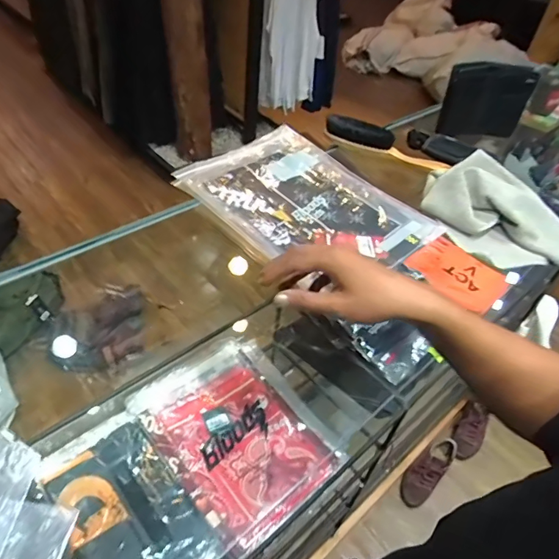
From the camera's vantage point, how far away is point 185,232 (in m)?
2.283

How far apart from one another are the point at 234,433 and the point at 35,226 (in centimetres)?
188.2

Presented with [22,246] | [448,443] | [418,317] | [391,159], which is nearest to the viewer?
[418,317]

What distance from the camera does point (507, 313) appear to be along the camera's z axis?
1.374m

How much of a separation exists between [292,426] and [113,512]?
1.074 feet

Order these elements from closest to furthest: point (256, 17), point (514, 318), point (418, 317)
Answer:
point (418, 317)
point (514, 318)
point (256, 17)

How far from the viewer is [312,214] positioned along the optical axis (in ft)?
2.093

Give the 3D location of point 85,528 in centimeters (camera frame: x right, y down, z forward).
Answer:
(-30.0, 38.4, 67.1)

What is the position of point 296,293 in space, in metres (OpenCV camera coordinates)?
(0.017, 0.014, 0.440)

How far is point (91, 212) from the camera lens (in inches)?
91.60

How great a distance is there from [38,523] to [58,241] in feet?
6.646

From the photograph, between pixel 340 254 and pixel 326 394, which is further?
pixel 326 394

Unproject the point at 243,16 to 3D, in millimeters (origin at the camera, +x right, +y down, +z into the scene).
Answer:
(-203, -1473, 2434)

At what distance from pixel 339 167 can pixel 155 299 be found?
4.524ft

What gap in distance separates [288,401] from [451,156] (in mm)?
543

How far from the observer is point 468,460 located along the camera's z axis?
5.118 ft

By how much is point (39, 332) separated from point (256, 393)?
1281mm

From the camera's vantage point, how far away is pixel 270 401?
832 mm

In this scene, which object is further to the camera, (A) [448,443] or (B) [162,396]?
(A) [448,443]

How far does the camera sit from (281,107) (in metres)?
2.734

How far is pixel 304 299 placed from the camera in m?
0.438

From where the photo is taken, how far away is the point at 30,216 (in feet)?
7.294
